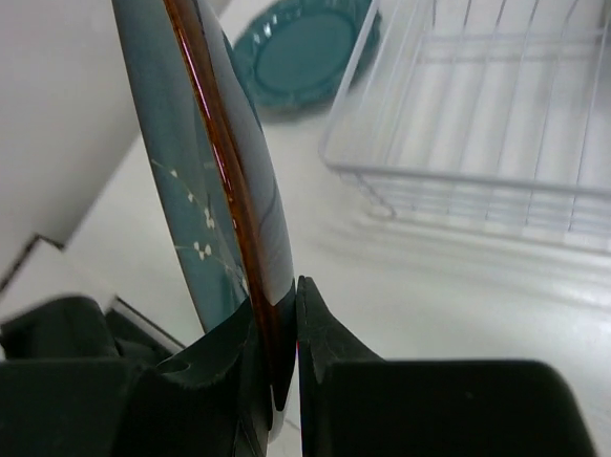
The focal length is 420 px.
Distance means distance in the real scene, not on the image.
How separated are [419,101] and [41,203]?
513mm

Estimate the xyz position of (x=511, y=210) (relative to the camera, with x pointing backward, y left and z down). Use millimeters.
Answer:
(-354, -176, -16)

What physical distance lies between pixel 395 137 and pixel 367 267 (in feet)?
0.46

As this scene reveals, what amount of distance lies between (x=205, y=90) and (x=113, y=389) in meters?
0.08

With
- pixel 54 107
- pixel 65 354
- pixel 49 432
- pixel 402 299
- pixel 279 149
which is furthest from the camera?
pixel 54 107

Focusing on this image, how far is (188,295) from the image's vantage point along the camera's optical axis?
445 millimetres

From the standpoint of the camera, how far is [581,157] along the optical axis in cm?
34.9

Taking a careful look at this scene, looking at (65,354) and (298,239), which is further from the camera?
(298,239)

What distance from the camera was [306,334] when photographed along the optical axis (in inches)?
3.61

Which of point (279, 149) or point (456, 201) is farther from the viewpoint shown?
point (279, 149)

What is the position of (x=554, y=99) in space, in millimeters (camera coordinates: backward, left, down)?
(-379, -228, -118)

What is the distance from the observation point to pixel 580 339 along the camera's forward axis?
11.66 inches

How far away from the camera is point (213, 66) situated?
0.10 meters

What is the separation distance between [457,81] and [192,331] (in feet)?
1.23

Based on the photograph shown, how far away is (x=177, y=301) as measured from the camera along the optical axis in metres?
0.45

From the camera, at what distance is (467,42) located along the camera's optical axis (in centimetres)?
44.3

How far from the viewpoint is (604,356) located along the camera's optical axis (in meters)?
0.29

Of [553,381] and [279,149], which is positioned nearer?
[553,381]

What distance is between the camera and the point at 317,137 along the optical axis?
0.47 metres

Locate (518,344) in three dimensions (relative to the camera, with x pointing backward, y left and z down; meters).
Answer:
(-0.310, -0.160, 0.087)

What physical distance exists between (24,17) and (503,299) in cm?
58.9

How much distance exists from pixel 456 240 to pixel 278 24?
380mm

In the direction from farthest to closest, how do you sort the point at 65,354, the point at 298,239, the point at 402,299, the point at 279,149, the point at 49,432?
the point at 279,149
the point at 298,239
the point at 402,299
the point at 65,354
the point at 49,432
